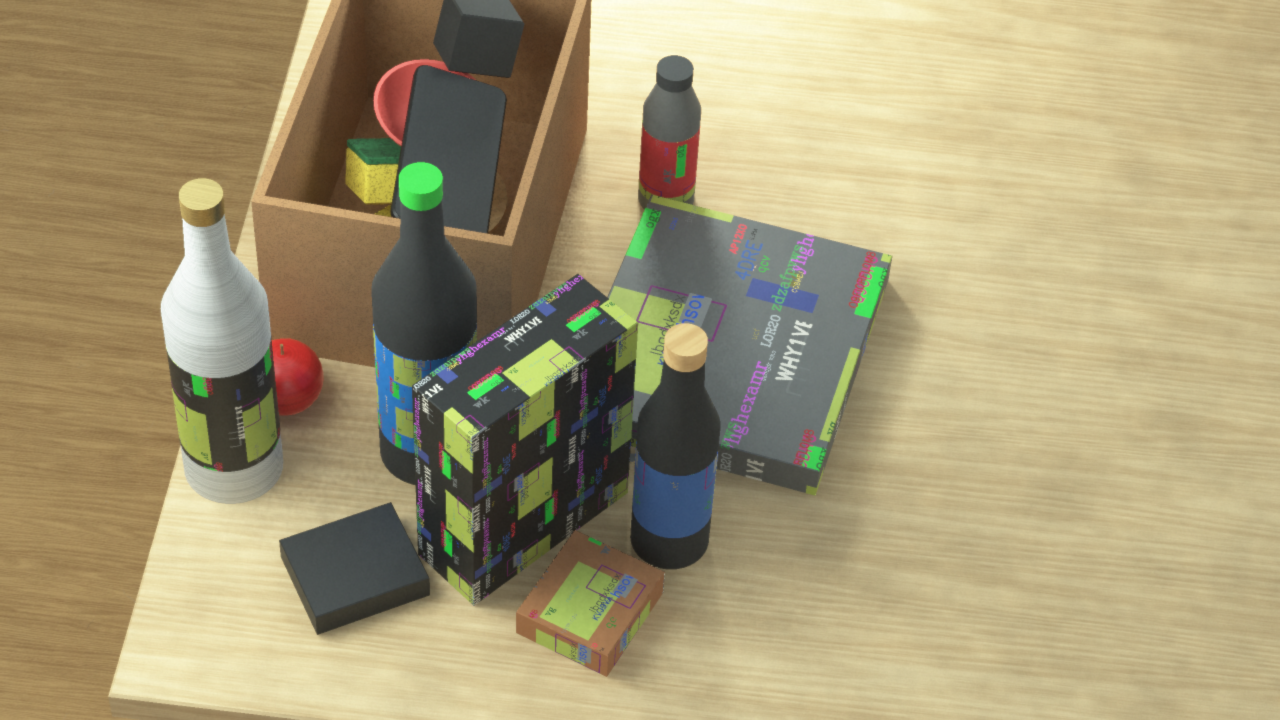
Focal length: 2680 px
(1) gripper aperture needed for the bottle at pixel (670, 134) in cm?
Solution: 5 cm.
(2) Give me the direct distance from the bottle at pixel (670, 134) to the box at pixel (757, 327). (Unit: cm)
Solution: 18 cm.
